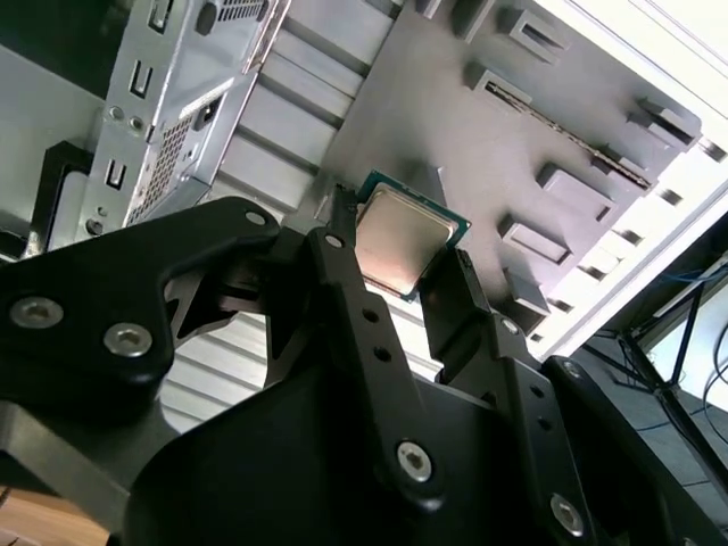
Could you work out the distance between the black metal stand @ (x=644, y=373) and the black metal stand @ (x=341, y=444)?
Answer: 1383 millimetres
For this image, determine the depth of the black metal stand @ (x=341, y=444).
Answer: 68 millimetres
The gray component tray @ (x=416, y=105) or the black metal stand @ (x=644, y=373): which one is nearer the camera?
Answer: the gray component tray
